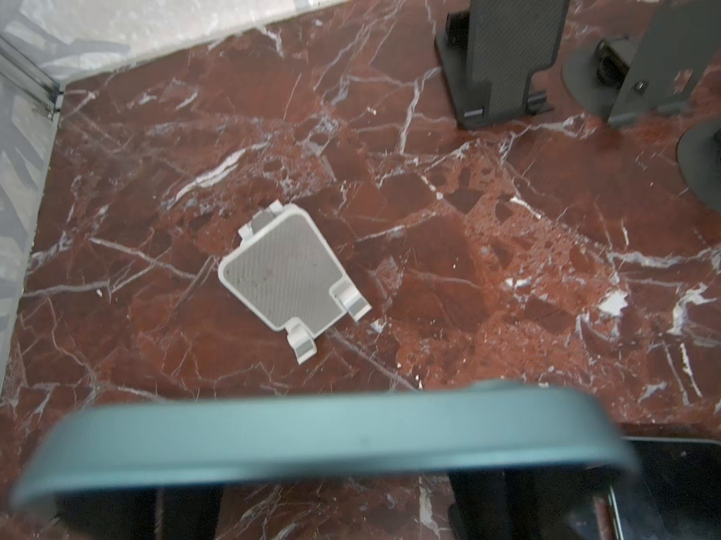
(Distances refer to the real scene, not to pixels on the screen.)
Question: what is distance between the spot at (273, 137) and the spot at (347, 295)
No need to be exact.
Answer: roughly 188 millimeters

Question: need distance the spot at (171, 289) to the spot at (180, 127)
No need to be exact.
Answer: Straight line: 183 millimeters.

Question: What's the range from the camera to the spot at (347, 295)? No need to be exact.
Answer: Depth: 239 millimeters.

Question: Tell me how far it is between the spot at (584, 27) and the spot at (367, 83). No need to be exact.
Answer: Just about 210 millimeters.

